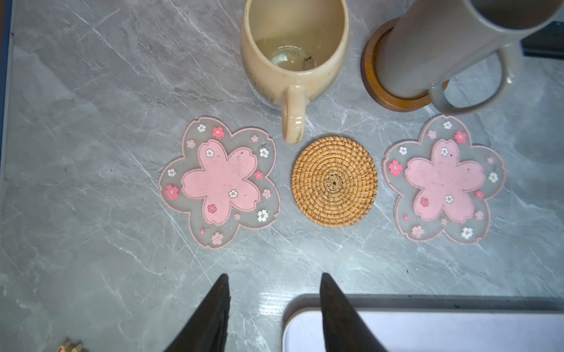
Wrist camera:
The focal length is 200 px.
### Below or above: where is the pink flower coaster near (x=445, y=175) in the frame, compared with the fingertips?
The pink flower coaster near (x=445, y=175) appears above the fingertips in the frame.

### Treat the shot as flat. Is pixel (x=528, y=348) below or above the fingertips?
Pixel (x=528, y=348) appears below the fingertips in the shot.

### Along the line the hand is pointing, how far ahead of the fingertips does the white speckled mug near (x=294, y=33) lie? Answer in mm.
200 mm.

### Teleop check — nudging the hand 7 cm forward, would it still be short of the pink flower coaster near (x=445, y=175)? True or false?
true

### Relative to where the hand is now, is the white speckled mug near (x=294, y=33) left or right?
Right.

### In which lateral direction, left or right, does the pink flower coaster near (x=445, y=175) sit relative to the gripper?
The pink flower coaster near (x=445, y=175)? right.

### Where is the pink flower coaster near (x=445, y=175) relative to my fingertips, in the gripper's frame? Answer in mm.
The gripper should go 217 mm right, 28 mm down and 161 mm forward.

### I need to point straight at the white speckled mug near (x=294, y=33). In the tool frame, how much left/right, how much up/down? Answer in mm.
The in-plane displacement from the gripper axis to the white speckled mug near (x=294, y=33) amounts to 21 mm right and 119 mm up.

